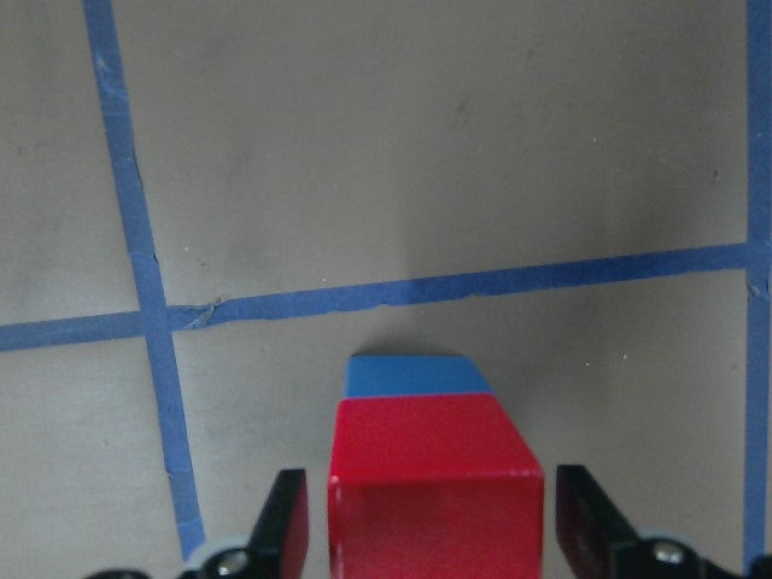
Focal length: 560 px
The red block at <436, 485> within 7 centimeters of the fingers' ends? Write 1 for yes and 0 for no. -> 1
